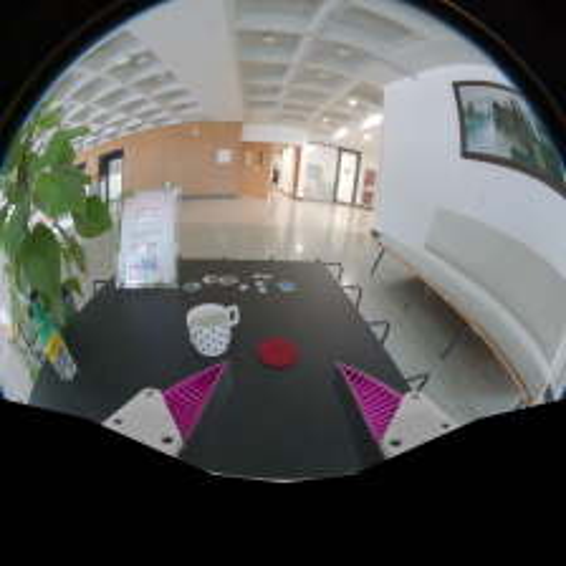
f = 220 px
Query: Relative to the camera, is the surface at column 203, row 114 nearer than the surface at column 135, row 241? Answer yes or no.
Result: No.
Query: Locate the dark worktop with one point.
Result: column 291, row 430
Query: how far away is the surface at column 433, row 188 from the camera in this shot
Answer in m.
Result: About 1.97 metres.
